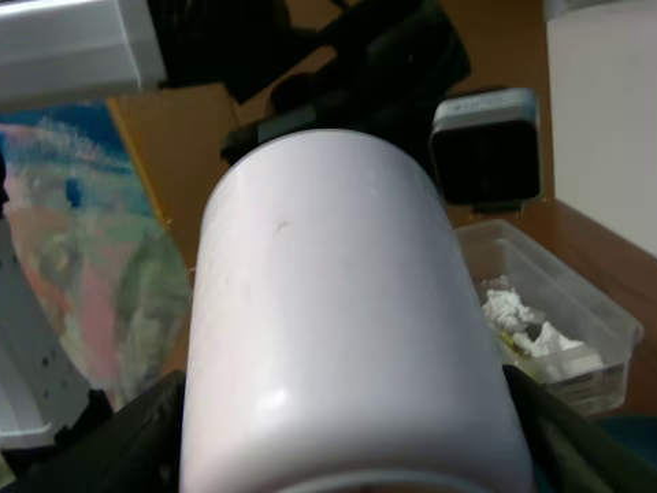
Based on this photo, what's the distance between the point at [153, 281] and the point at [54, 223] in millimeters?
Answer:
239mm
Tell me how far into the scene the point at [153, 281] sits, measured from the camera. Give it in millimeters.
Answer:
1009mm
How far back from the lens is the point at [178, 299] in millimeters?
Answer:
1028mm
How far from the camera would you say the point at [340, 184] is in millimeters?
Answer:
96mm
